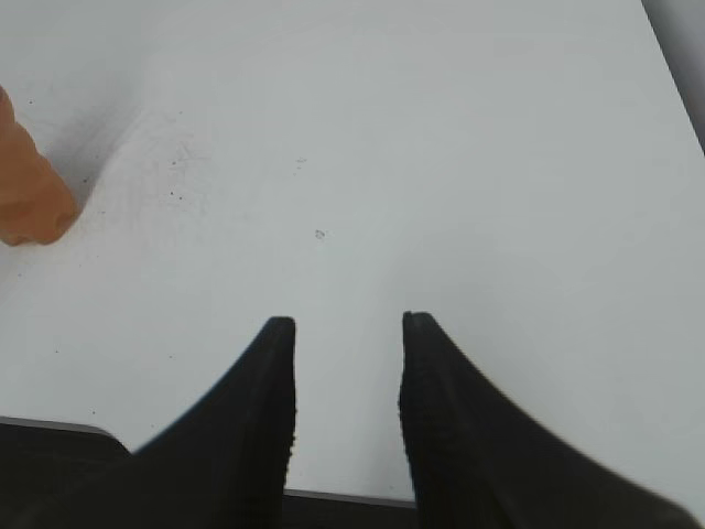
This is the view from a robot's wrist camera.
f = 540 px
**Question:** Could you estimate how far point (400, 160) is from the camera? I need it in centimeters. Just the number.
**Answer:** 46.8

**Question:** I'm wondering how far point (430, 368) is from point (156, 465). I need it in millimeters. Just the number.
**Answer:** 46

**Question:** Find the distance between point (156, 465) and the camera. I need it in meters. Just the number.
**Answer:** 0.068

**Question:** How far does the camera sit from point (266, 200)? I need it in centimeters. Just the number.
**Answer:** 44.3

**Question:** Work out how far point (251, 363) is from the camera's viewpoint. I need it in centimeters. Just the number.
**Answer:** 9.5

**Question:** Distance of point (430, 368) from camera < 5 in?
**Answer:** yes

